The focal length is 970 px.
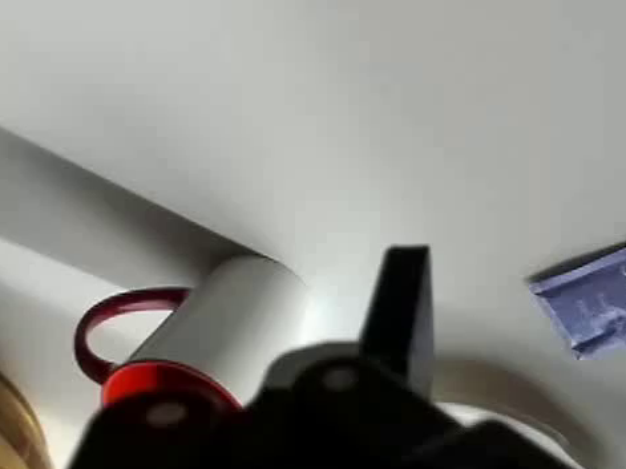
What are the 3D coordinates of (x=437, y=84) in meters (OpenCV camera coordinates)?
(0.066, -0.079, 0.510)

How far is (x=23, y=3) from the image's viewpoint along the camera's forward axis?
57.8 centimetres

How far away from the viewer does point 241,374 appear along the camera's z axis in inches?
21.80

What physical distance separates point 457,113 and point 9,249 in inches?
13.24

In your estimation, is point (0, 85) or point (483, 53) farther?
point (0, 85)

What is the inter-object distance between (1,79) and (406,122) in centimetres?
24.6

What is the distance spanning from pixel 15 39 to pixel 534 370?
1.183ft

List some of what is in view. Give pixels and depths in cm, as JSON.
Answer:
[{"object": "cup", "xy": [227, 332], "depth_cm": 56.1}, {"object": "blue tea packet", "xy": [613, 299], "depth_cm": 54.0}]

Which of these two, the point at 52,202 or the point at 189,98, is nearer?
the point at 189,98

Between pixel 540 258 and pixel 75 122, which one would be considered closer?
pixel 540 258

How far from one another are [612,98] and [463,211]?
0.11 m

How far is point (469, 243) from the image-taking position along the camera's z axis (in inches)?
22.05

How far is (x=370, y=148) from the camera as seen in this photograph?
548mm

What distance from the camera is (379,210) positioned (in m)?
0.57

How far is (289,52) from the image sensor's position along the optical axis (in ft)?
1.75

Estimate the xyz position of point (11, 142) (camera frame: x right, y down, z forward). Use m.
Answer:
(-0.179, -0.058, 0.644)

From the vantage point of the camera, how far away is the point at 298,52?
0.53 m

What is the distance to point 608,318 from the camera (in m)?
0.55
